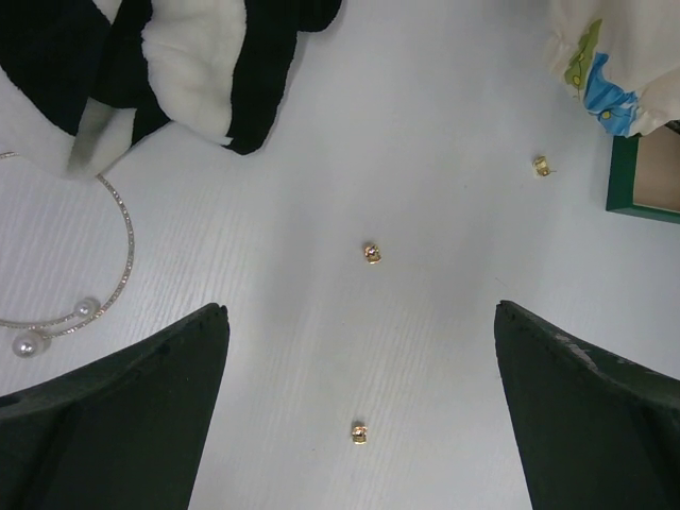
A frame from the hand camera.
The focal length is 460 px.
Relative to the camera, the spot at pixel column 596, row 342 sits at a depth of 0.335 metres.
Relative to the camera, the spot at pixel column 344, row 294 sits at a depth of 0.310 metres.
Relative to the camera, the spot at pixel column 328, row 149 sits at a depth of 0.310 metres.
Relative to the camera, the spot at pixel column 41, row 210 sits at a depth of 0.285 metres.
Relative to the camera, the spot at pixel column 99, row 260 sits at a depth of 0.289 metres.
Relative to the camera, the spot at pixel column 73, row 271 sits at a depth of 0.287 metres.
